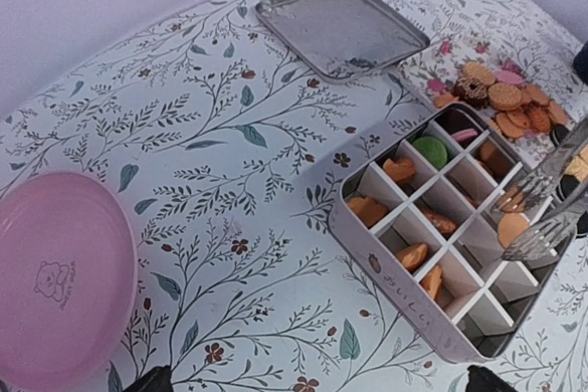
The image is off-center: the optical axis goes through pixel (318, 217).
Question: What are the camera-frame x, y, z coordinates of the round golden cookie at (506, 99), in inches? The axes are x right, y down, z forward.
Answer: 9.3, -5.9, 14.6

